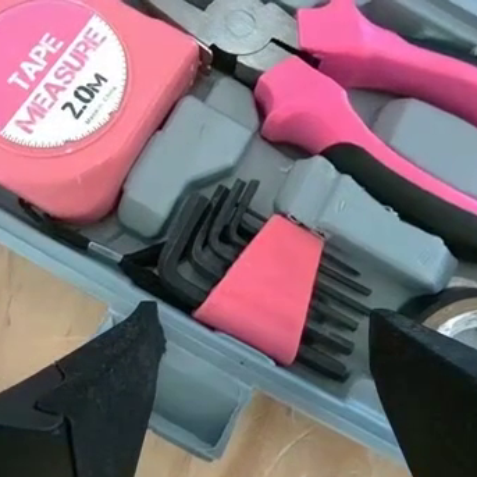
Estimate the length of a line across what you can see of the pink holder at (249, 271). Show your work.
Physical size ≈ 3.3 cm
Opposite edges: (242, 340), (301, 227)
Size in the image = √((301 - 242)² + (340 - 227)²) = 127 px
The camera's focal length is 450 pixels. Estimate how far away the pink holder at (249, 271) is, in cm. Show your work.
Depth = focal length × physical size / size in the image = 450 × 3.3 / 127 = 11.7 cm
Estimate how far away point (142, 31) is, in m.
0.113
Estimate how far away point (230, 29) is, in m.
0.125
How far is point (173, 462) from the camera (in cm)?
13.0
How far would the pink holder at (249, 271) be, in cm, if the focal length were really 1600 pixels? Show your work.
Depth = focal length × physical size / size in the image = 1600 × 3.3 / 127 = 41.6 cm
